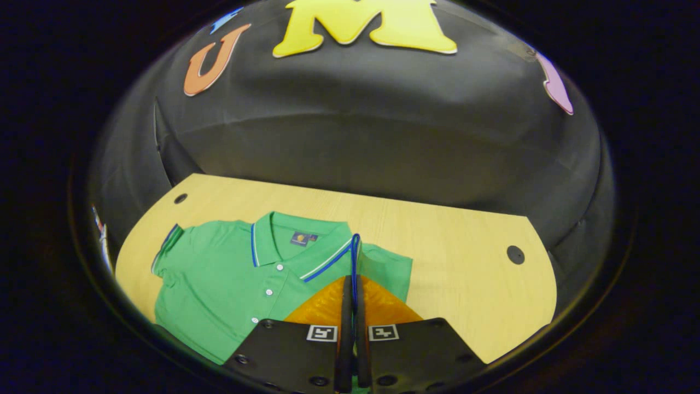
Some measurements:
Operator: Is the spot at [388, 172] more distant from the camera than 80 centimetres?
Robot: No
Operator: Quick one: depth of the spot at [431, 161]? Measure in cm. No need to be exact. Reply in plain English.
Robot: The scene depth at the spot at [431, 161] is 29 centimetres.
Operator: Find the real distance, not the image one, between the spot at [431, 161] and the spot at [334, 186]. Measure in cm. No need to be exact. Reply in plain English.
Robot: Taking depth into account, the spot at [431, 161] and the spot at [334, 186] are 21 centimetres apart.
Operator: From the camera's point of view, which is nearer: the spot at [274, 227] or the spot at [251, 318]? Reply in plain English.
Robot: For the spot at [274, 227] versus the spot at [251, 318], closer to the camera is the spot at [251, 318].
